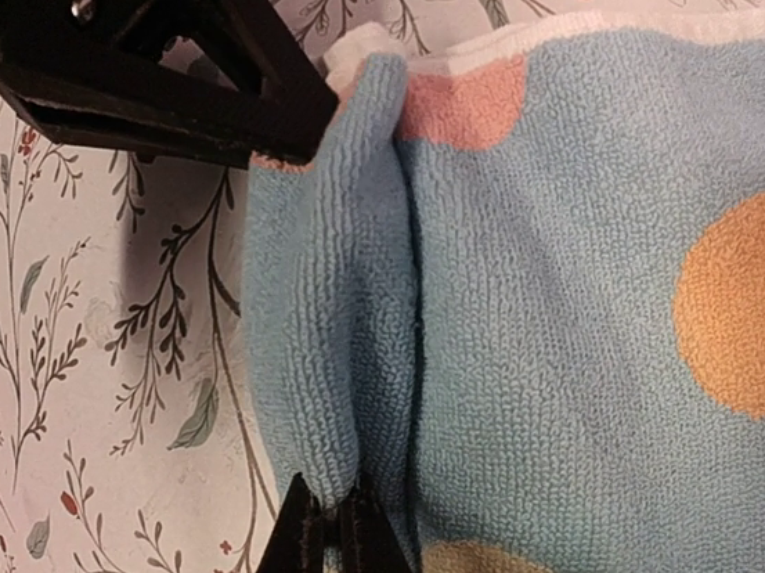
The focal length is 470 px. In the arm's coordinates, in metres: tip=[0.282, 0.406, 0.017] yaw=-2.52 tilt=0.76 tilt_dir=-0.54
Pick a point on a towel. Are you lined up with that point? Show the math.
Towel: at (505, 292)
Where the gripper would land if lowered vertically: (353, 476)
Error right in the image ≈ 0.037 m
Error up in the image ≈ 0.040 m
Image right, in the arm's axes = (cos(yaw), sin(yaw)) = (cos(-2.52), sin(-2.52)) = (-0.813, -0.582)
Image up, in the arm's axes = (-sin(yaw), cos(yaw)) = (0.582, -0.813)
Move = error right · image right + error up · image up = 0.037 · (-0.813, -0.582) + 0.040 · (0.582, -0.813) = (-0.007, -0.054) m
New position = tip + move = (0.282, 0.406) + (-0.007, -0.054) = (0.275, 0.352) m
Length of the move = √((-0.007)² + (-0.054)²) = 0.054 m
Lined up (within 0.02 m)? 0.054 ≥ 0.02, so no
